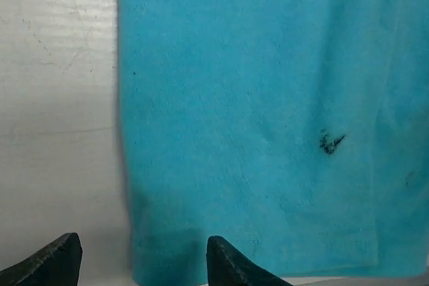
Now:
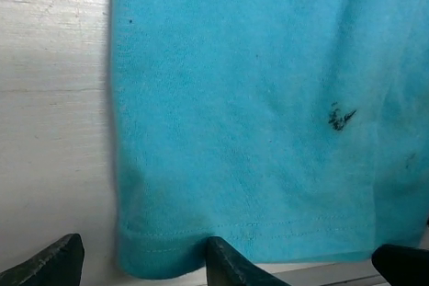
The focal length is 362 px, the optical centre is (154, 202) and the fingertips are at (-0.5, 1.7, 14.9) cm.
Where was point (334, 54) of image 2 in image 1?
[319, 87]
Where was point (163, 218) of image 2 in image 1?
[170, 235]
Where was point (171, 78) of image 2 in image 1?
[172, 116]
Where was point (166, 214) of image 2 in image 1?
[172, 232]
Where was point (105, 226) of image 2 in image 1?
[120, 246]
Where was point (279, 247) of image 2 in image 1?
[282, 262]
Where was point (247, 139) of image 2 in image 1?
[244, 164]
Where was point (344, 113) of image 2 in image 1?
[333, 138]
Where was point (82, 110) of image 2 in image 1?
[97, 147]
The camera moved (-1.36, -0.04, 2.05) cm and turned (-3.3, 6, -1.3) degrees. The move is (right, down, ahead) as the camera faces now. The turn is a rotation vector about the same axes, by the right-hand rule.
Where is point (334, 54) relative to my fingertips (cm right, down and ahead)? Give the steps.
In image 1: (319, 87)
Lens distortion: small
Without the rotation = (319, 87) rotated by (3.3, -6, 1.3) degrees = (281, 72)
Parallax in x = 281 - 334 = -53 px
Pixels from centre = 281 - 154 = 127 px
Depth = (focal length · move right - pixels from centre · move ahead) / parallax = (362 · (-1.36) - 127 · 2.05) / (-53) = (-492.32 - 260.35) / (-53) = -752.67 / (-53) = 14.2 cm
Right of the camera ≈ 7.2 cm
Down from the camera ≈ -5.9 cm
From the fingertips = (right, down, depth) - fingertips = (7.2, -5.9, 14.2) - (-0.5, 1.7, 14.9) = (7.7, -7.6, -0.7) cm
Between the fingers? no
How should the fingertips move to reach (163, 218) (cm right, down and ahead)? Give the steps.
In image 1: (170, 235)
Lens distortion: small
Without the rotation = (170, 235) rotated by (3.3, -6, 1.3) degrees = (132, 214)
Parallax in x = 132 - 163 = -31 px
Pixels from centre = 132 - 154 = -22 px
Depth = (focal length · move right - pixels from centre · move ahead) / parallax = (362 · (-1.36) - (-22) · 2.05) / (-31) = (-492.32 - (-45.1)) / (-31) = -447.22 / (-31) = 14.4 cm
Right of the camera = (x - centre x) · depth / focal length = (163 - 154) · 14.4 / 362 = 0.4 cm
Down from the camera = (y - centre y) · depth / focal length = (218 - 202) · 14.4 / 362 = 0.6 cm
From the fingertips = (right, down, depth) - fingertips = (0.4, 0.6, 14.4) - (-0.5, 1.7, 14.9) = (0.9, -1.1, -0.5) cm
Between the fingers? maybe
